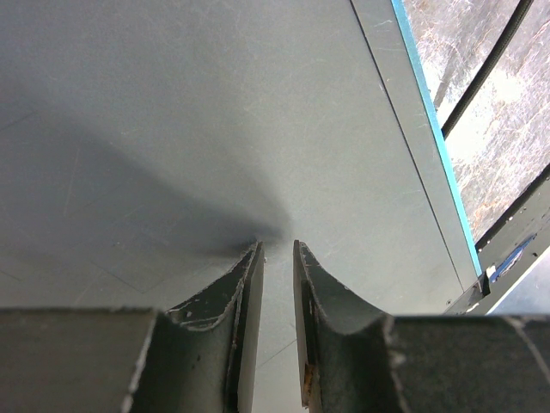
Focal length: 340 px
**Question:** I'd like to know which is nearer the camera: point (385, 327) or point (108, 209). Use a full sentence.
**Answer:** Depth-wise, of point (385, 327) and point (108, 209), the nearer is point (385, 327).

**Question:** How far away from the viewer does point (199, 339) sit? Use a full sentence.
**Answer:** The camera is separated from point (199, 339) by 4.4 centimetres.

**Question:** From the camera, how far is point (467, 285)? Use a full sentence.
**Answer:** The distance from the camera to point (467, 285) is 25.0 centimetres.

